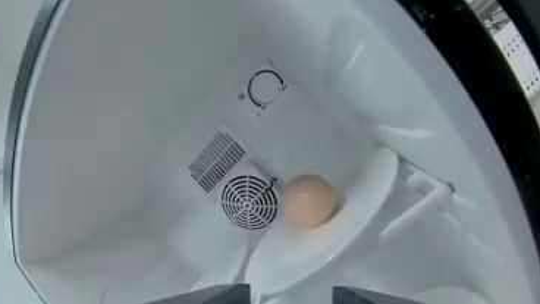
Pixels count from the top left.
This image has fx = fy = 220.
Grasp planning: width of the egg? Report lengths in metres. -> 0.041
